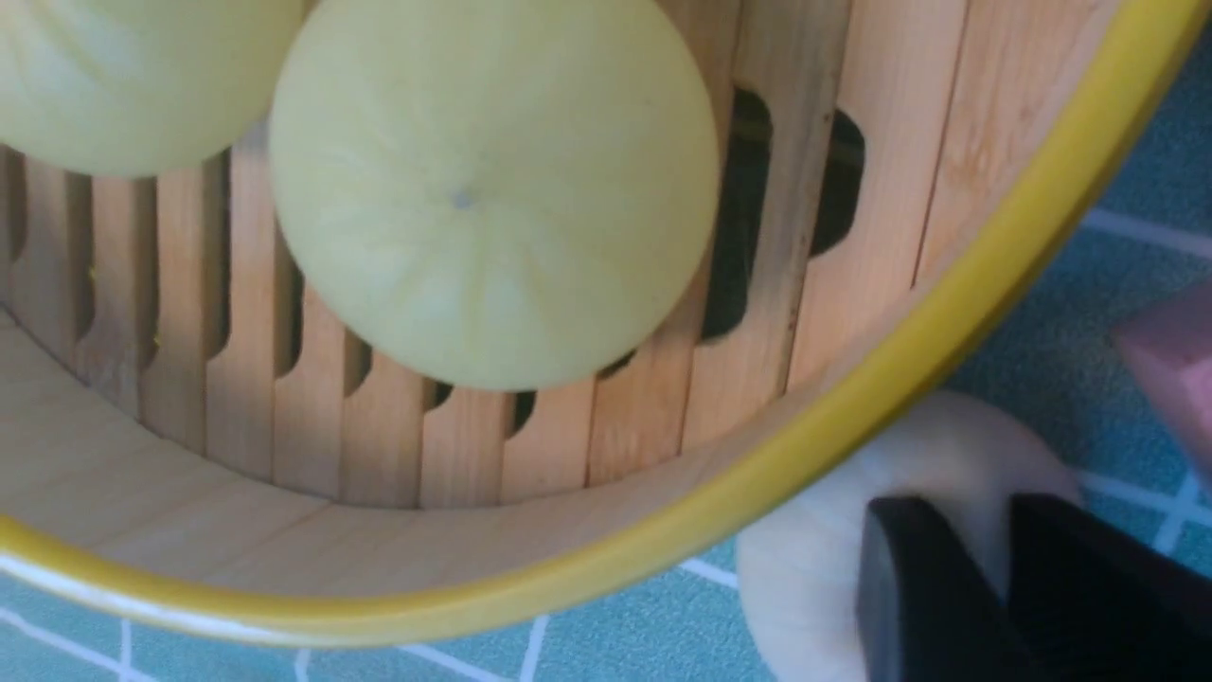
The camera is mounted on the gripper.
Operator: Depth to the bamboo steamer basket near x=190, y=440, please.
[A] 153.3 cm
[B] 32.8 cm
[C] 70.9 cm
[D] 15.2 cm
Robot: [D]
